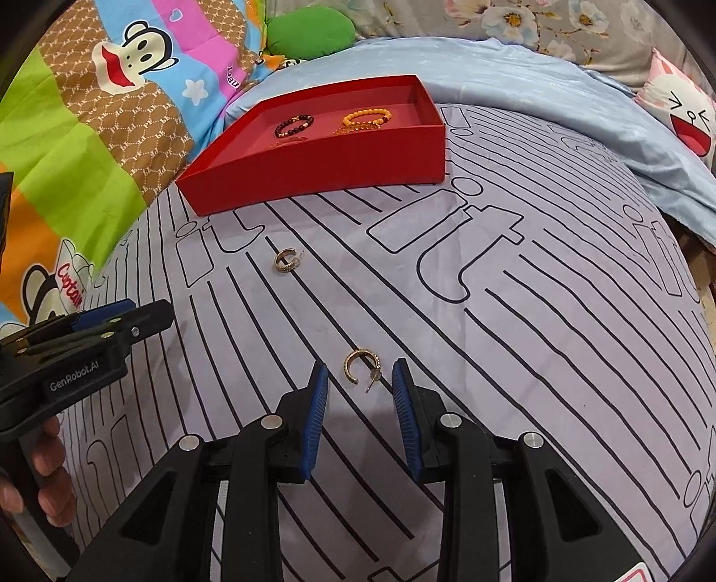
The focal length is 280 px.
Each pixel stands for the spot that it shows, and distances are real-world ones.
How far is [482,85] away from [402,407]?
1.449ft

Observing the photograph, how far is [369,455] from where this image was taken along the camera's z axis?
109 millimetres

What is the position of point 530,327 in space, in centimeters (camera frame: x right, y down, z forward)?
(8.9, 1.4, 12.5)

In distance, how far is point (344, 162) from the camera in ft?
0.626

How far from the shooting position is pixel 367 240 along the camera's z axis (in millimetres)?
177

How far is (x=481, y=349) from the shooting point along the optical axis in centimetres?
12.5

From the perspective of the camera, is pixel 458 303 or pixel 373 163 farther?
pixel 373 163

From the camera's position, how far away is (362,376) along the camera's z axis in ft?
0.428

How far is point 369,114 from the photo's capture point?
0.316m

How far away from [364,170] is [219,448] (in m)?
0.199

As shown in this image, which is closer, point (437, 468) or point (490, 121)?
point (437, 468)

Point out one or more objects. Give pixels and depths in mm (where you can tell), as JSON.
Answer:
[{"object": "striped bedsheet", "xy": [515, 335], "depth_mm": 125}, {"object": "gold hoop earring", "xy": [361, 370]}]

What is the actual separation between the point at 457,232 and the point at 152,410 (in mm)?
234

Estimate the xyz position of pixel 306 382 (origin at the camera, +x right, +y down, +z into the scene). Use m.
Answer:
(-0.026, 0.041, 0.133)

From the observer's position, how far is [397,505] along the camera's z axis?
94mm

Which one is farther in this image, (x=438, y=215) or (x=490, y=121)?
(x=490, y=121)

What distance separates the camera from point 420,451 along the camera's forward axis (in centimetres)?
6.8

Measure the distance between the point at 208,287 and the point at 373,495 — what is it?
17.3 cm
